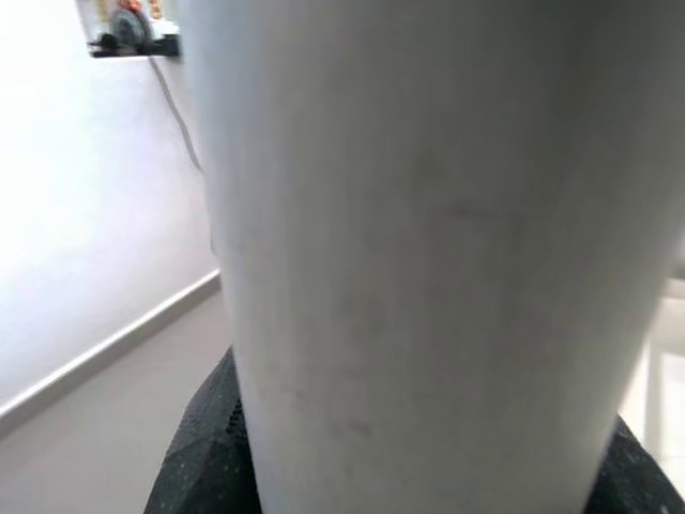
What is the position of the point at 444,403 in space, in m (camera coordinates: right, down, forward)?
(0.015, 0.022, 0.068)

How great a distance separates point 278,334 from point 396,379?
0.019 meters

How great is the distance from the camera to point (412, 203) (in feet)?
0.203

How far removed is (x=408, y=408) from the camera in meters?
0.067

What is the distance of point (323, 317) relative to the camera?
6.7cm

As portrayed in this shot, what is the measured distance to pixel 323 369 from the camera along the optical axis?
6.8 cm

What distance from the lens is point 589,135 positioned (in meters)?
0.060

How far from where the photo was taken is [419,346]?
0.066 meters

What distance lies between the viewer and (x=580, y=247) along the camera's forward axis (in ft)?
0.205

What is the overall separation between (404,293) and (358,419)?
2.1cm

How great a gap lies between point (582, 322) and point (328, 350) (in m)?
0.037

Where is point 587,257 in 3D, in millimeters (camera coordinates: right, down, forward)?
(34, 1, 63)

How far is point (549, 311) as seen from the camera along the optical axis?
0.209 feet

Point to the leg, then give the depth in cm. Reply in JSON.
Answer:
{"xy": [428, 246], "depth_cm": 6.3}

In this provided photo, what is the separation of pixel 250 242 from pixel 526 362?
44mm
